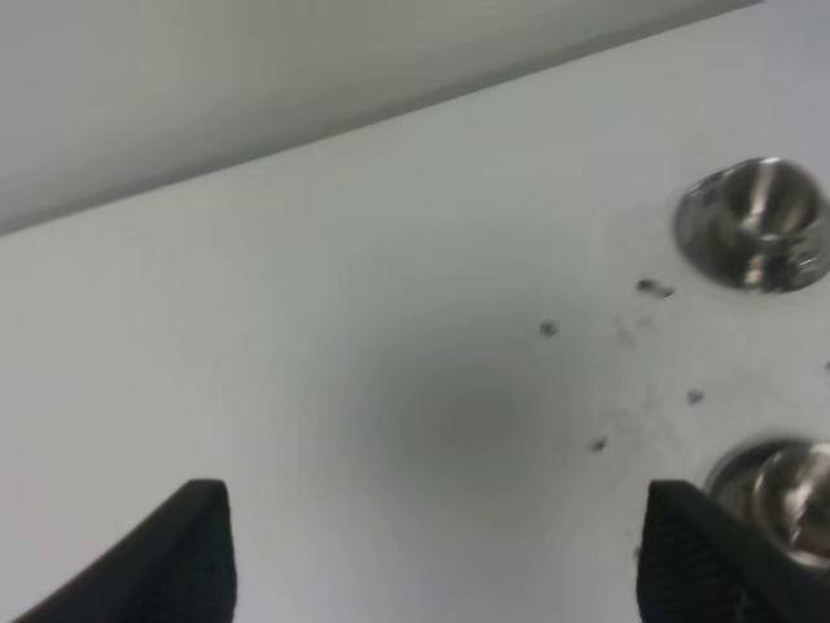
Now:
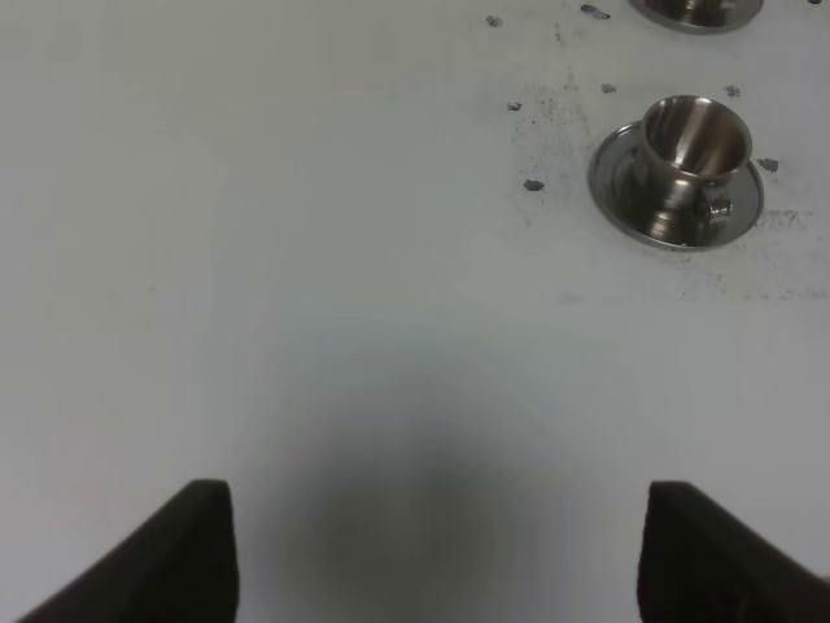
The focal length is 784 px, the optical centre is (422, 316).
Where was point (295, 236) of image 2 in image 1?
out of view
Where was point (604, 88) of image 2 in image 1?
[691, 397]
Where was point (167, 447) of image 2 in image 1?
out of view
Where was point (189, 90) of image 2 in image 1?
[267, 507]
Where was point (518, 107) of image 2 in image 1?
[602, 443]
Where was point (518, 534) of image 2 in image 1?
out of view
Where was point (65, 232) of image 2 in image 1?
out of view
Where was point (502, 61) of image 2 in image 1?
[572, 384]
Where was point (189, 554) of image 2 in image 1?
on the gripper
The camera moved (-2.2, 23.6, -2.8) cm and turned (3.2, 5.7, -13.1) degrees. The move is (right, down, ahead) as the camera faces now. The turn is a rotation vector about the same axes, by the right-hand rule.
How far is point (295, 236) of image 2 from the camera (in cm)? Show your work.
In image 1: out of view, so can't triangulate
Depth ≈ 41.1 cm
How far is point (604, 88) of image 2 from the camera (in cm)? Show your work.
In image 1: (691, 397)
Lens distortion: small
Corrected for the turn = (691, 397) rotated by (-3.2, -5.7, 13.1) degrees = (580, 488)
Disparity in y = 488 - 88 = 400 px
Pixels from centre = 488 - 316 = 172 px
Depth = (focal length × move down - pixels from centre × move ahead) / disparity = (784 × 23.6 - 172 × (-2.8)) / 400 = (18502.4 - (-481.6)) / 400 = 18984 / 400 = 47.5 cm
